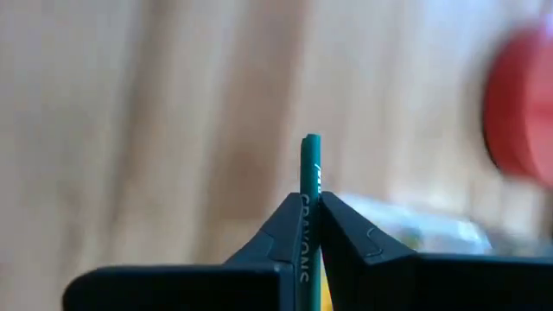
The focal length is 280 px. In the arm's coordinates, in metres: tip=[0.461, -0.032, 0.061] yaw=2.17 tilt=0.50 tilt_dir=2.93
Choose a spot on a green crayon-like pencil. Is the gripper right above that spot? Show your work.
Green crayon-like pencil: at (312, 160)
Spot straight below the gripper: (263, 188)
Error right in the image ≈ -0.001 m
Error up in the image ≈ 0.018 m
Image right, in the arm's axes = (cos(yaw), sin(yaw)) = (cos(2.17), sin(2.17)) = (-0.564, 0.826)
Image up, in the arm's axes = (-sin(yaw), cos(yaw)) = (-0.826, -0.564)
Move = error right * image right + error up * image up = -0.001 * (-0.564, 0.826) + 0.018 * (-0.826, -0.564) = (-0.014, -0.011) m
Goal = tip + move = (0.461, -0.032) + (-0.014, -0.011) = (0.447, -0.043) m
Length of the move = sqrt((-0.014)^2 + (-0.011)^2) = 0.018 m
Lined up (within 0.02 m)? 0.018 < 0.02, so yes
